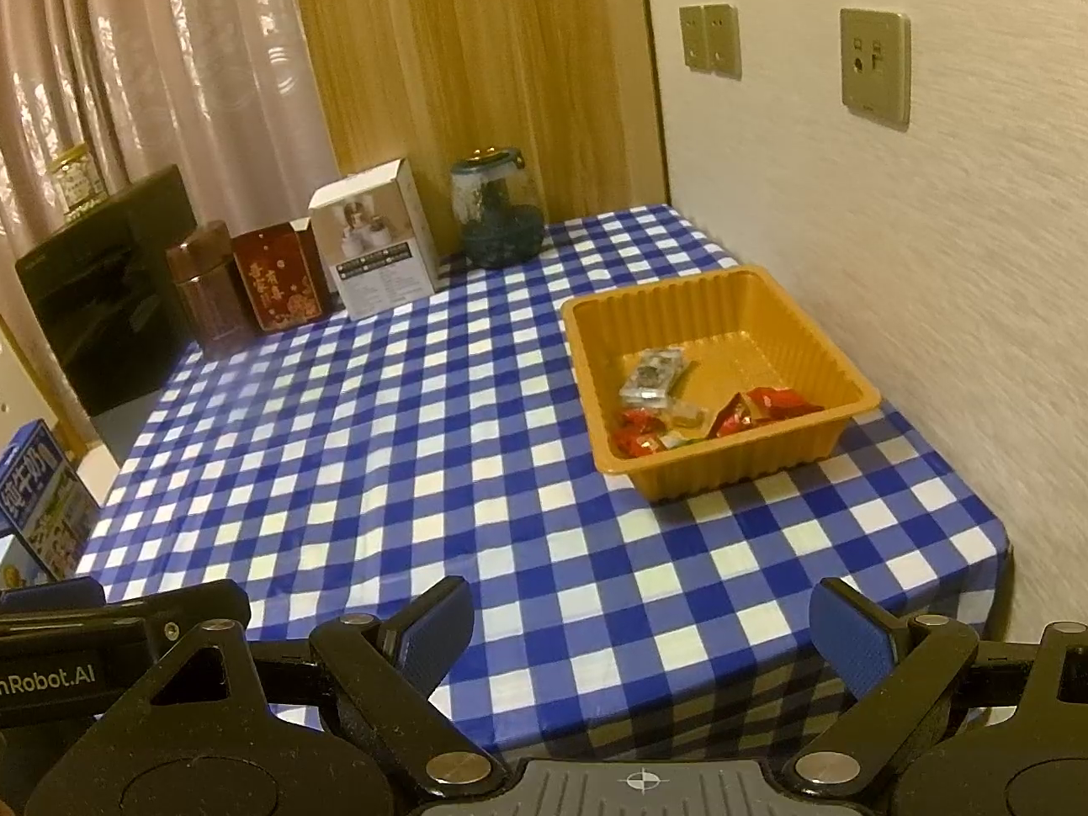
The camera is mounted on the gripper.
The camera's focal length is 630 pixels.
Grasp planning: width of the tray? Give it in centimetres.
21.6
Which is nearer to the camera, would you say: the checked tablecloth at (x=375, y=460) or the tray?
tray
